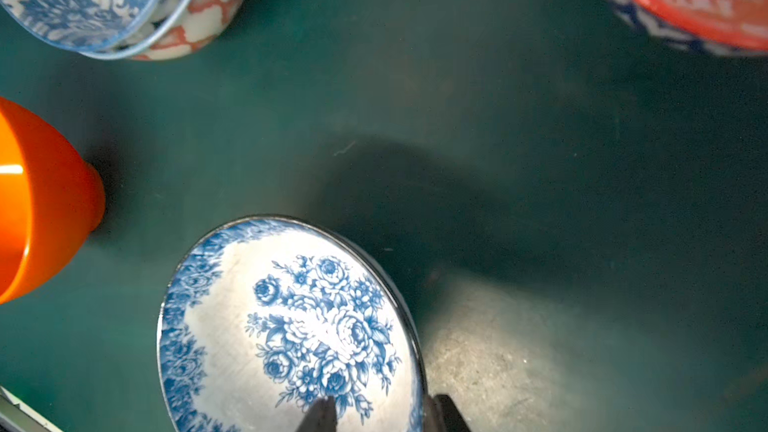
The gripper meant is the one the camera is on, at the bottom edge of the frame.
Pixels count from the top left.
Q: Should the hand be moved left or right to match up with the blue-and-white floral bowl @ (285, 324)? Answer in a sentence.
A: Aligning the TCP with the blue-and-white floral bowl @ (285, 324) requires a shift to the left.
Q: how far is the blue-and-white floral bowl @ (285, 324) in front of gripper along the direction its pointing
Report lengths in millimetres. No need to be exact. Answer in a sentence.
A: Looking down the gripper's axis, the fingertips are behind the blue-and-white floral bowl @ (285, 324) by 63mm.
